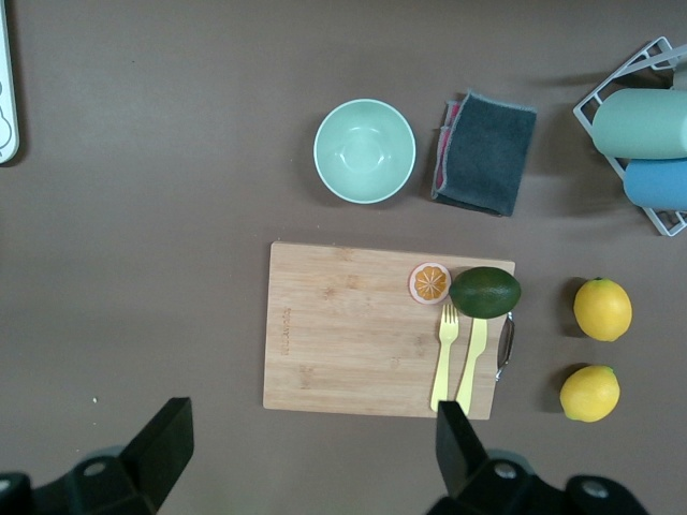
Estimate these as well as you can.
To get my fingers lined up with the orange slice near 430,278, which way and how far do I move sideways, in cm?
Right: 12.8 cm

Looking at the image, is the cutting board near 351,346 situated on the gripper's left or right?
Right

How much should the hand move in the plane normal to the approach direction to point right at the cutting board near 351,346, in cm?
Right: 2.2 cm / down: 10.8 cm

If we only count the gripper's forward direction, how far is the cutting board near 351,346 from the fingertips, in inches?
~15.8 in

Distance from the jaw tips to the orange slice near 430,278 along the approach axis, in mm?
~395 mm

